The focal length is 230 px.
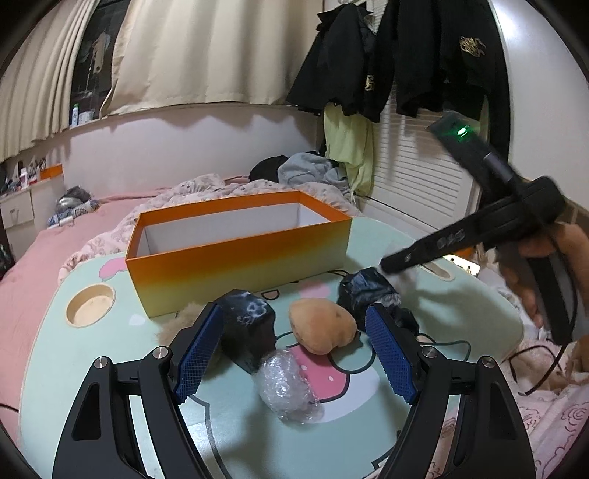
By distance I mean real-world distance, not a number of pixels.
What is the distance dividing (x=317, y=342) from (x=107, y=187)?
1.630m

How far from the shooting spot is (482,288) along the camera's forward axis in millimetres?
248

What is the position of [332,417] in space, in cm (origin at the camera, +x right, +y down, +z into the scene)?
(2.6, 11.5, 12.1)

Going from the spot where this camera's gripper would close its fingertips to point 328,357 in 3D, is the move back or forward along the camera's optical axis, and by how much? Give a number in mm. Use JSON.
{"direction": "forward", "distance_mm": 37}

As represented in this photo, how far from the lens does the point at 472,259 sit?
1.995 ft

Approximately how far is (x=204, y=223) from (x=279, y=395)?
0.815 ft

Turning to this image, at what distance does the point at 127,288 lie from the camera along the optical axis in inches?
8.58

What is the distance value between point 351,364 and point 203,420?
120 mm

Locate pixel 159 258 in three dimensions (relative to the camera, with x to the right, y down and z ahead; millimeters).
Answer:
(-108, 8, 160)

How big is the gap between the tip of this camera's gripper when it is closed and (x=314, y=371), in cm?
6.7

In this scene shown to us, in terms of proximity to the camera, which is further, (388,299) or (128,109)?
(128,109)

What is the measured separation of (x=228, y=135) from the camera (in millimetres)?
1281

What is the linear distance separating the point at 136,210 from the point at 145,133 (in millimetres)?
676

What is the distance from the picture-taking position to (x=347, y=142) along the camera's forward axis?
3.424 ft

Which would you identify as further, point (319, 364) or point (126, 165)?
point (126, 165)

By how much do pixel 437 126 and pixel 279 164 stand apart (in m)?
1.364

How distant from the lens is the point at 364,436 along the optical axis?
0.106m

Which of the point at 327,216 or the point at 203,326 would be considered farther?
the point at 327,216

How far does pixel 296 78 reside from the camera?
45.11 inches

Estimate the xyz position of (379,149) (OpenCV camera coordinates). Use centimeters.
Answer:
(42.3, -48.6, 99.0)

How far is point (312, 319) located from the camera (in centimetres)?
15.8

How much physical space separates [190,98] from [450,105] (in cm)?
134.3

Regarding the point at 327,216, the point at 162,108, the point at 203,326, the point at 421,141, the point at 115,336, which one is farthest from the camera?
the point at 162,108

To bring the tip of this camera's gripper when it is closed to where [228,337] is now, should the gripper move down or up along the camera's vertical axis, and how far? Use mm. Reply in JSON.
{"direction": "down", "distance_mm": 26}

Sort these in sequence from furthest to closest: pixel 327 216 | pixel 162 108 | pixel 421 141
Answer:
pixel 162 108
pixel 421 141
pixel 327 216

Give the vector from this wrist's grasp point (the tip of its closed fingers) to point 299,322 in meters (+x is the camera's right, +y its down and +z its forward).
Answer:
(0.004, 0.020, 0.031)

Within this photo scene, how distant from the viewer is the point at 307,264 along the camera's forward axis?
253 millimetres
